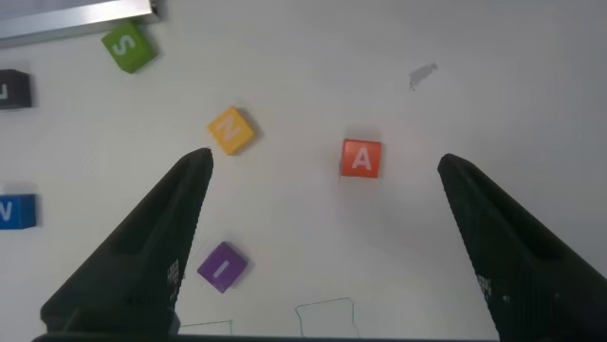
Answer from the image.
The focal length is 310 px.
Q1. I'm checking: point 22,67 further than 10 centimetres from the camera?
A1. yes

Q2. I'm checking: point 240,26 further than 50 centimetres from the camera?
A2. no

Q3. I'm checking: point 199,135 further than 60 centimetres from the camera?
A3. no

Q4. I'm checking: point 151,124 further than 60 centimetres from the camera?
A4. no

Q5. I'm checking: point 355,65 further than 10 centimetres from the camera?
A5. yes

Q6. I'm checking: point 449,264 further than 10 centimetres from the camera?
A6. yes

